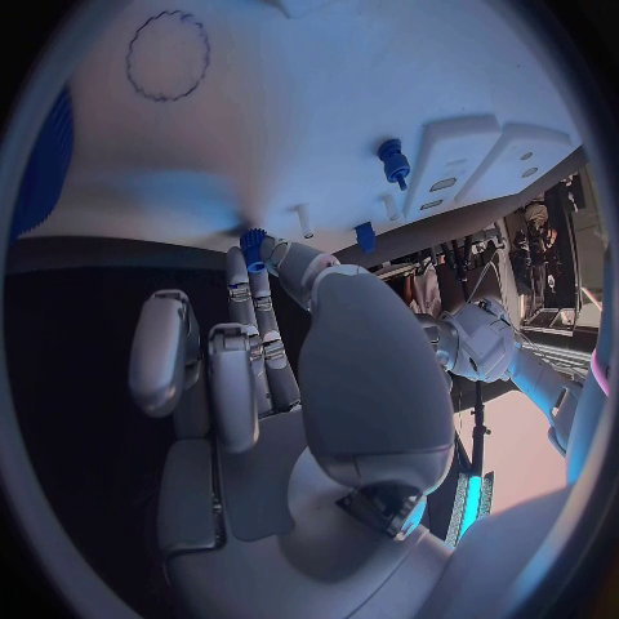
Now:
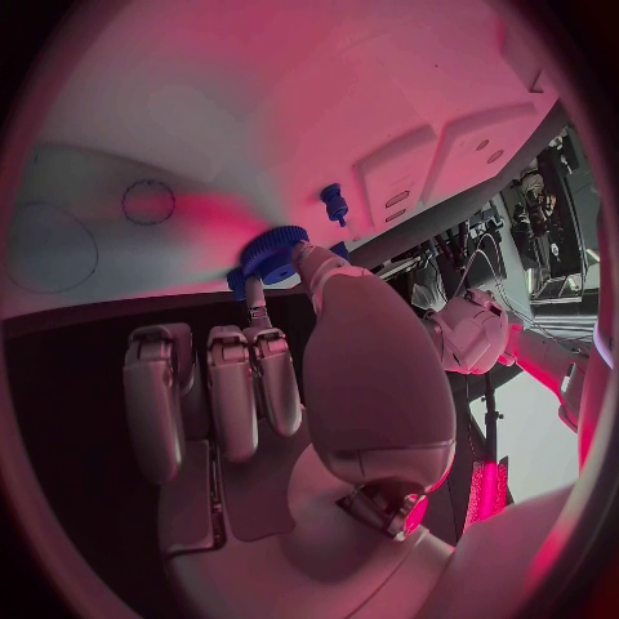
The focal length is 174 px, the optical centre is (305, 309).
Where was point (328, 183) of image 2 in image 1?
[391, 136]
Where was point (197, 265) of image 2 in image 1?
[207, 202]
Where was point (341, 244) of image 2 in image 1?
[367, 225]
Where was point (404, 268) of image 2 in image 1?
[402, 272]
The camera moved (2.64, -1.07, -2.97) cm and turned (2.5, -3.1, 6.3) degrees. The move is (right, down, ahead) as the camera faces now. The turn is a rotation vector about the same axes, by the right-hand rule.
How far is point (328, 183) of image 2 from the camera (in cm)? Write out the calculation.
In image 1: (391, 136)
Lens distortion: too large to triangulate
Estimated depth ≈ 9.5 cm
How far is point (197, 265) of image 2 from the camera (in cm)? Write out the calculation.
In image 1: (207, 202)
Lens distortion: too large to triangulate
Estimated depth ≈ 11.2 cm
